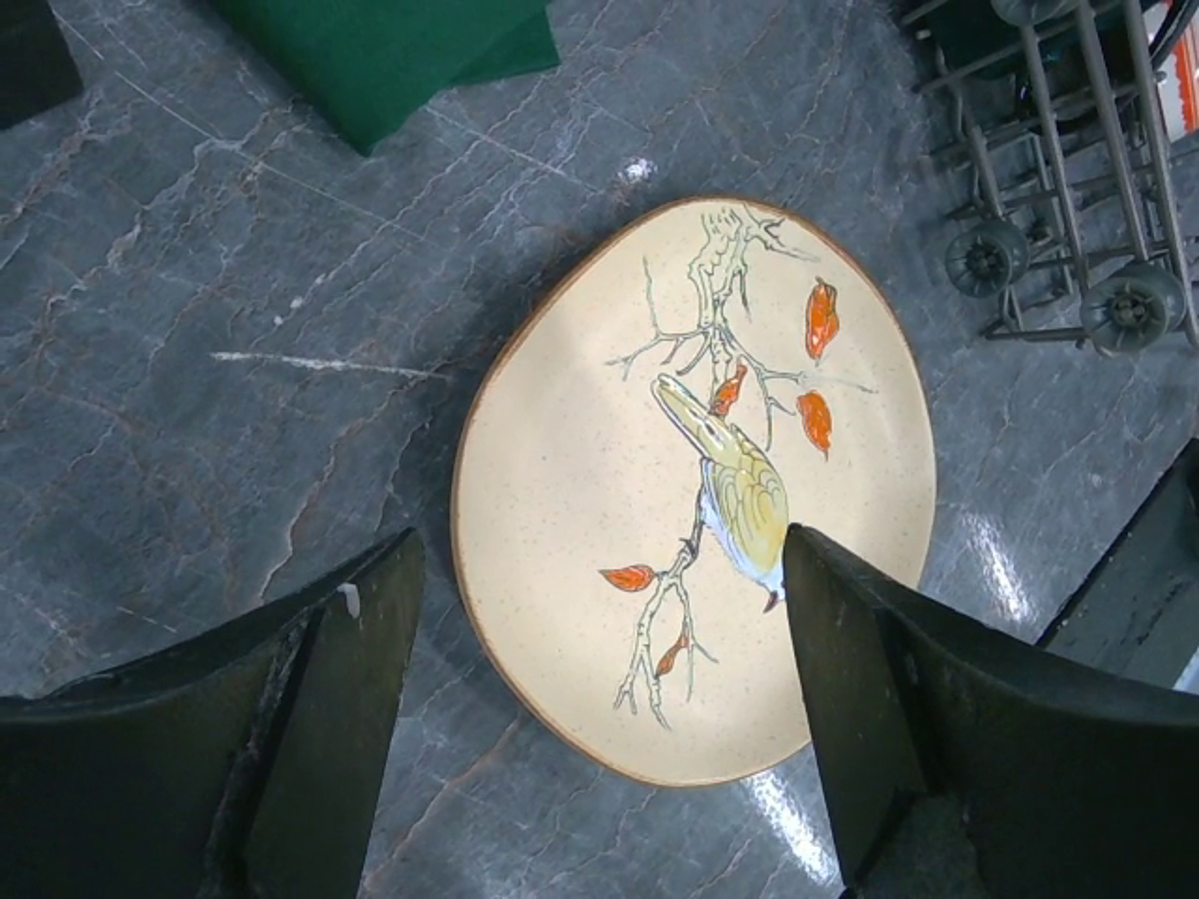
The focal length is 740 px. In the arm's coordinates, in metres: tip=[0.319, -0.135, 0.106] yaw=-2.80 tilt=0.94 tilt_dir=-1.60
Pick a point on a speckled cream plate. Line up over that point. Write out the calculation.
Speckled cream plate: at (709, 392)
Going straight down, the gripper lands at: (491, 508)
Offset right in the image ≈ 0.087 m
Offset up in the image ≈ 0.036 m
Image right, in the arm's axes = (cos(yaw), sin(yaw)) = (cos(-2.80), sin(-2.80)) = (-0.942, -0.335)
Image up, in the arm's axes = (-sin(yaw), cos(yaw)) = (0.335, -0.942)
Move = offset right · image right + offset up · image up = 0.087 · (-0.942, -0.335) + 0.036 · (0.335, -0.942) = (-0.070, -0.063) m
Goal = tip + move = (0.319, -0.135) + (-0.070, -0.063) = (0.249, -0.198) m
Distance to move = √((-0.070)² + (-0.063)²) = 0.094 m
Already lined up (within 0.02 m)? 0.094 ≥ 0.02, so no
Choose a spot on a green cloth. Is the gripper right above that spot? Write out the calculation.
Green cloth: at (368, 60)
Going straight down, the gripper lands at: (491, 508)
Offset right in the image ≈ -0.033 m
Offset up in the image ≈ 0.124 m
Image right, in the arm's axes = (cos(yaw), sin(yaw)) = (cos(-2.80), sin(-2.80)) = (-0.942, -0.335)
Image up, in the arm's axes = (-sin(yaw), cos(yaw)) = (0.335, -0.942)
Move = offset right · image right + offset up · image up = -0.033 · (-0.942, -0.335) + 0.124 · (0.335, -0.942) = (0.073, -0.106) m
Goal = tip + move = (0.319, -0.135) + (0.073, -0.106) = (0.392, -0.241) m
Distance to move = √(0.073² + (-0.106)²) = 0.129 m
Lined up (within 0.02 m)? 0.129 ≥ 0.02, so no
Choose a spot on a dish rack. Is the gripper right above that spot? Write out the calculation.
Dish rack: at (1130, 285)
Going straight down, the gripper lands at: (491, 508)
Offset right in the image ≈ 0.222 m
Offset up in the image ≈ 0.073 m
Image right, in the arm's axes = (cos(yaw), sin(yaw)) = (cos(-2.80), sin(-2.80)) = (-0.942, -0.335)
Image up, in the arm's axes = (-sin(yaw), cos(yaw)) = (0.335, -0.942)
Move = offset right · image right + offset up · image up = 0.222 · (-0.942, -0.335) + 0.073 · (0.335, -0.942) = (-0.185, -0.143) m
Goal = tip + move = (0.319, -0.135) + (-0.185, -0.143) = (0.134, -0.278) m
Distance to move = √((-0.185)² + (-0.143)²) = 0.234 m
Lined up (within 0.02 m)? 0.234 ≥ 0.02, so no
